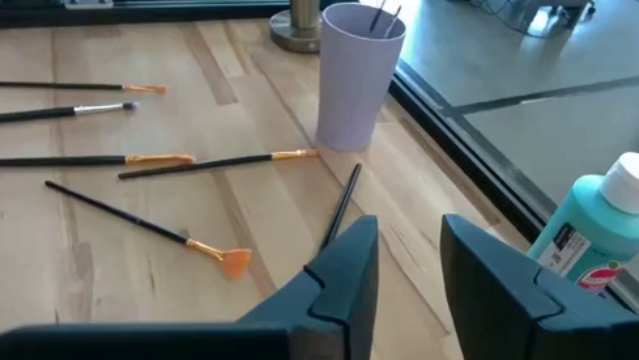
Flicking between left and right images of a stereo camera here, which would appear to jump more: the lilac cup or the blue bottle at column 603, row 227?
The blue bottle.

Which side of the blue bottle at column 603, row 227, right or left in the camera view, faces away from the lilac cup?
Right.

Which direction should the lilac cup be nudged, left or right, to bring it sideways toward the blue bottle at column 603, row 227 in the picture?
Right.

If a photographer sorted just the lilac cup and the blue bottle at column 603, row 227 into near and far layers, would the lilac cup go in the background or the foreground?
The background.

